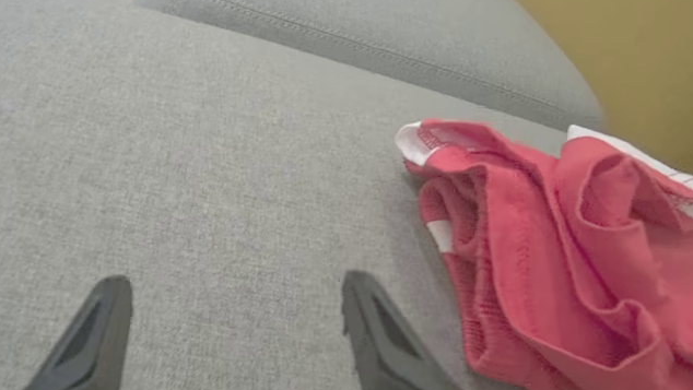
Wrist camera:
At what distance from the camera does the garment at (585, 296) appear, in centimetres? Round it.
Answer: Approximately 17 centimetres.
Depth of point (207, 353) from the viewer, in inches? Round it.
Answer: Approximately 6 inches.
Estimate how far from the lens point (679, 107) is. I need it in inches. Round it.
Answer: Approximately 27 inches.
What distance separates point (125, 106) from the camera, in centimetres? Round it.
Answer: Approximately 24 centimetres.
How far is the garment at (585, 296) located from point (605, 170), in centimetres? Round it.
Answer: Approximately 4 centimetres.
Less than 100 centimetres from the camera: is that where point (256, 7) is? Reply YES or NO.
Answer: YES.
